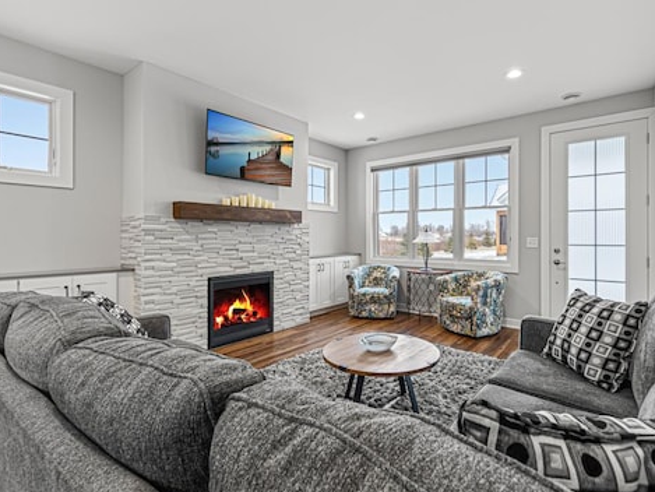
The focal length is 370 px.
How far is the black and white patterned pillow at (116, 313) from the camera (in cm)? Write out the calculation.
Edges: (83, 291), (148, 336)
Physical span ≈ 38.8 cm
Span in pixels = √((148 − 83)² + (336 − 291)²) = 79 px
Depth = focal length × physical span / span in pixels = 370 × 38.8 / 79 = 181.7 cm
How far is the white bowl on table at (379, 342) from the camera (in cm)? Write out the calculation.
Edges: (361, 340), (397, 340)
Physical span ≈ 22.4 cm
Span in pixels = 397 − 361 = 36 px
Depth = focal length × physical span / span in pixels = 370 × 22.4 / 36 = 230.2 cm
